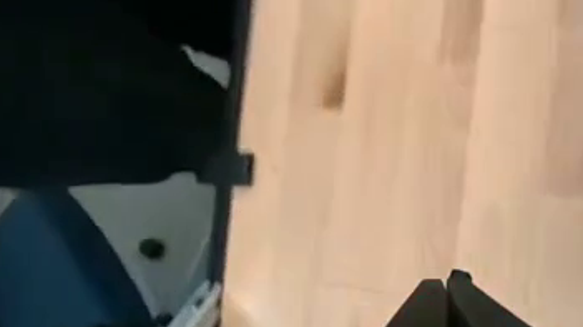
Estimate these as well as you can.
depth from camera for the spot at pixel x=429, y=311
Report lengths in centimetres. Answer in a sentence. The distance from the camera to the spot at pixel x=429, y=311 is 8.1 centimeters.
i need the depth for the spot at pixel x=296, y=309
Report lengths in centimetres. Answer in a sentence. The spot at pixel x=296, y=309 lies at roughly 37.4 centimeters from the camera.
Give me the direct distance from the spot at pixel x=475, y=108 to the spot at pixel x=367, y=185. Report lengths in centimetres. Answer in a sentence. The spot at pixel x=475, y=108 and the spot at pixel x=367, y=185 sit about 8.6 centimeters from each other.
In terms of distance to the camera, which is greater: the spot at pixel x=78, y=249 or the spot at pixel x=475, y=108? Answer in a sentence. Of the spot at pixel x=78, y=249 and the spot at pixel x=475, y=108, the more distant from the viewpoint is the spot at pixel x=78, y=249.
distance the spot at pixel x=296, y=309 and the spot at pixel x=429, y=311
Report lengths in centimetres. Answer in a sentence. The segment joining the spot at pixel x=296, y=309 and the spot at pixel x=429, y=311 has a length of 30.3 centimeters.
